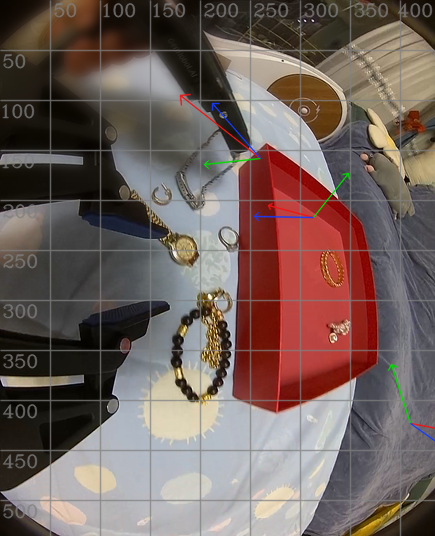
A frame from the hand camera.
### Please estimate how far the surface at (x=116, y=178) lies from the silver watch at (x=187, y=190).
11.1 cm

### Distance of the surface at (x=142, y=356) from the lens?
12.3 cm

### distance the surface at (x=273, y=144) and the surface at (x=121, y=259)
30.7 cm

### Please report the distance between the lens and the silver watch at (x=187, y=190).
17.4 cm

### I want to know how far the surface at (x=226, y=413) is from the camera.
14.0 cm

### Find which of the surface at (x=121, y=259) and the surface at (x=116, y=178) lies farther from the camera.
the surface at (x=121, y=259)

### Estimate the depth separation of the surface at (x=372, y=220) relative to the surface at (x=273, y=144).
39.0 cm

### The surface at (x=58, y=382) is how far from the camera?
8.6 cm

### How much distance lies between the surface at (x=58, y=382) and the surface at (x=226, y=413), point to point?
13.0 cm

